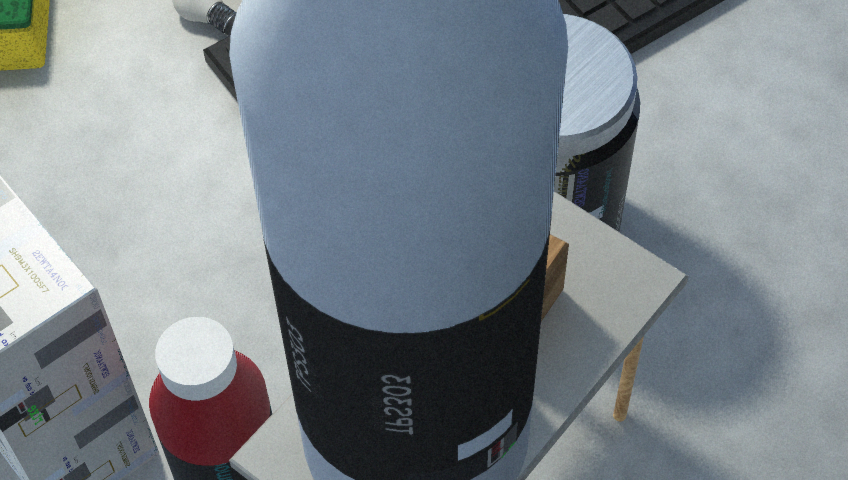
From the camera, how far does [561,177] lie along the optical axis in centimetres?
67.5

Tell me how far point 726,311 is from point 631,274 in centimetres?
13.8

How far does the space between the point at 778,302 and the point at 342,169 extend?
42.7 centimetres

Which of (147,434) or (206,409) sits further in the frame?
(147,434)

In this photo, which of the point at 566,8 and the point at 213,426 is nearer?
the point at 213,426

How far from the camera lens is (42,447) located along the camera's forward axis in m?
0.641

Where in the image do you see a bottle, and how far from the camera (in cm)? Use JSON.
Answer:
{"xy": [205, 400], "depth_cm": 60.0}

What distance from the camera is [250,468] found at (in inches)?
23.13

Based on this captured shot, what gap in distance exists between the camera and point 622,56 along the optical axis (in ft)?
2.231

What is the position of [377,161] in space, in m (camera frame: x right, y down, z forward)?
(-0.011, -0.019, 0.374)

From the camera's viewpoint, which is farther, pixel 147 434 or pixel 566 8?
pixel 566 8

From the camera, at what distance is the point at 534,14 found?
381 millimetres

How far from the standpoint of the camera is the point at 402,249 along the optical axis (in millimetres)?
403

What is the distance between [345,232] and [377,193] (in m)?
0.023

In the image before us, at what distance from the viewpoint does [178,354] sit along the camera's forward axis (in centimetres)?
59.3

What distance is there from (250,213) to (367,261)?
385 millimetres

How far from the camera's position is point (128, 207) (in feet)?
2.594

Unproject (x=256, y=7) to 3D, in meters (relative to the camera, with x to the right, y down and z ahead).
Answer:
(-0.042, -0.058, 0.385)
